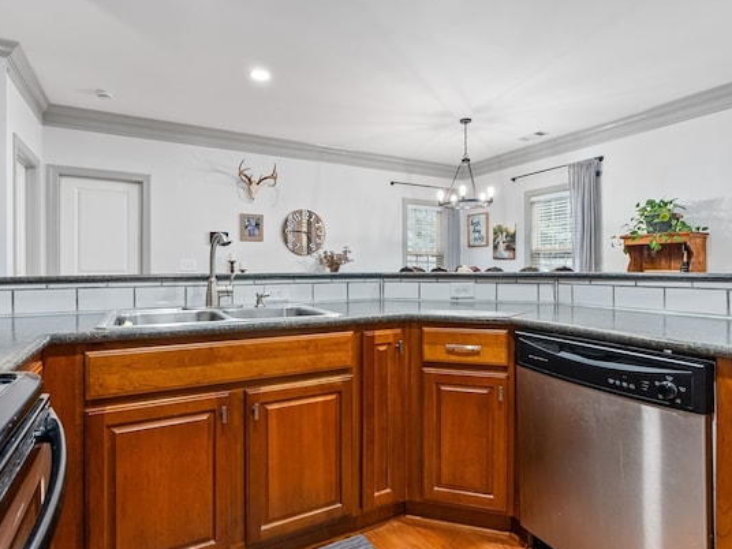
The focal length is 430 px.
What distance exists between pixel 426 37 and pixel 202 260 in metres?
3.02

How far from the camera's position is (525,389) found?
1.74 meters

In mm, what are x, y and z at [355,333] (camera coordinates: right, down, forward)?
(-44, 250, 1832)

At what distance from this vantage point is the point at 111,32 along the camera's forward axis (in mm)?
2540

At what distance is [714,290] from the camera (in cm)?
180

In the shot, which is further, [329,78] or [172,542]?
[329,78]

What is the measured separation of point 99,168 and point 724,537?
4.67 m

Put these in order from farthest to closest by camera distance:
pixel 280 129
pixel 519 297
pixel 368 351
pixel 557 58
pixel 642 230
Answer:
1. pixel 280 129
2. pixel 642 230
3. pixel 557 58
4. pixel 519 297
5. pixel 368 351

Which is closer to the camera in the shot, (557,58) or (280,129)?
(557,58)

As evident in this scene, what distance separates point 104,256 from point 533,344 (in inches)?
153

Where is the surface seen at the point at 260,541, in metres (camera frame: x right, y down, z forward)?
(-0.40, 1.00, 1.63)

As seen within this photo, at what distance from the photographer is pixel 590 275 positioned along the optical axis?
219cm

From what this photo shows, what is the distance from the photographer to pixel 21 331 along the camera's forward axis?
145cm

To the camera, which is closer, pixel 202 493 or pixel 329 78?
pixel 202 493

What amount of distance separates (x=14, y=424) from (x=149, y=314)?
1.37 metres

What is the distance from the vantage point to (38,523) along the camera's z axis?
2.19ft

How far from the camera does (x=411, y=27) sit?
251 centimetres

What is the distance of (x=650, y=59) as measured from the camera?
9.77 ft

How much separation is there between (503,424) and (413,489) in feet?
1.70

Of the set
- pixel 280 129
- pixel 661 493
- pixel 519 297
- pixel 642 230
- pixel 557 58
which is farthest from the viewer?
pixel 280 129

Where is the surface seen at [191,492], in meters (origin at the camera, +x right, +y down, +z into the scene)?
(-0.61, 0.76, 1.51)

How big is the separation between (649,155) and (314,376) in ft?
12.9

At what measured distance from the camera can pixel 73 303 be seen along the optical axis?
1.97 meters
